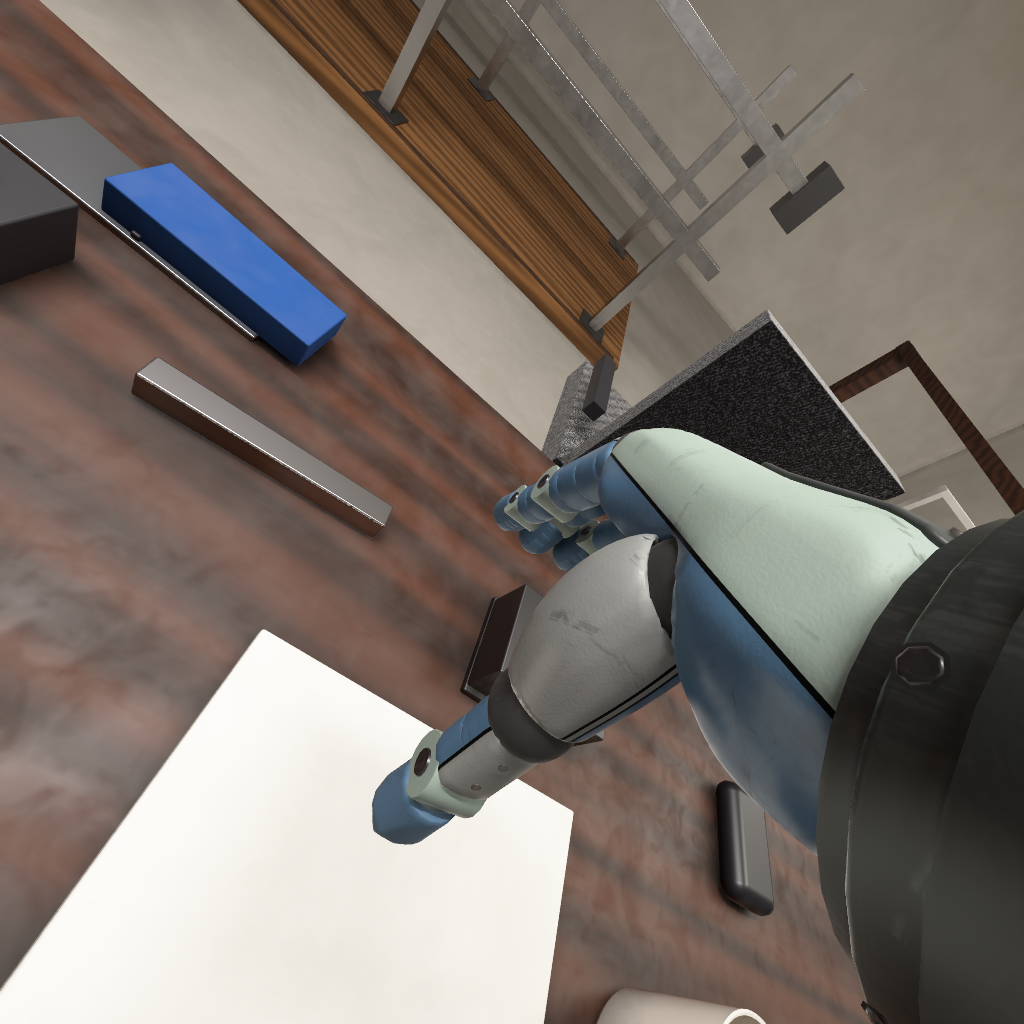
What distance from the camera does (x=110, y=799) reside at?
252mm

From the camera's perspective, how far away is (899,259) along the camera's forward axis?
510.7 cm

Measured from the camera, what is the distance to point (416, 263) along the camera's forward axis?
6.828 feet

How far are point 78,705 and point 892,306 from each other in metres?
7.194

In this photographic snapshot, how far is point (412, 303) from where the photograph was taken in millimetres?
1933

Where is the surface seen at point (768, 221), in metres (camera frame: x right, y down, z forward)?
(2.711, -3.071, 5.165)

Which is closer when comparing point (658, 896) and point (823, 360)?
point (658, 896)

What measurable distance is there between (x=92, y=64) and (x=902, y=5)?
6.256 metres

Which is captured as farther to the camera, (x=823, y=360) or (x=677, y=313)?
(x=823, y=360)

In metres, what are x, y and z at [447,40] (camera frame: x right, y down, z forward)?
(-0.498, -3.644, 3.776)

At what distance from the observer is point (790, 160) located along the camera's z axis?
2.088 m

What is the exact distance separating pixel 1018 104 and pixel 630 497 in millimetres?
6906

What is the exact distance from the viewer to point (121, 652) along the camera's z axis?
281 millimetres

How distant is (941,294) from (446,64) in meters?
5.439

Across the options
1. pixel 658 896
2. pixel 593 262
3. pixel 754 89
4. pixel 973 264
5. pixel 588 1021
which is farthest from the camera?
pixel 973 264

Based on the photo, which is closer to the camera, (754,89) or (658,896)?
(658,896)

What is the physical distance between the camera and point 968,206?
15.430ft

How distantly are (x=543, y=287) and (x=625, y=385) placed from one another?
77.1cm

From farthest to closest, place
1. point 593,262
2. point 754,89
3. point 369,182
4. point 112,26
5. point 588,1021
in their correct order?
point 754,89
point 593,262
point 369,182
point 112,26
point 588,1021

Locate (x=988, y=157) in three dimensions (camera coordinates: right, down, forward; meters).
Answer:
(4.340, -3.229, 4.450)

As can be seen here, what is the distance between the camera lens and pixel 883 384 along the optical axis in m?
5.964

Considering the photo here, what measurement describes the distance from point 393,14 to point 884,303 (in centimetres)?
545.9

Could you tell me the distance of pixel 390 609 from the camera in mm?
405
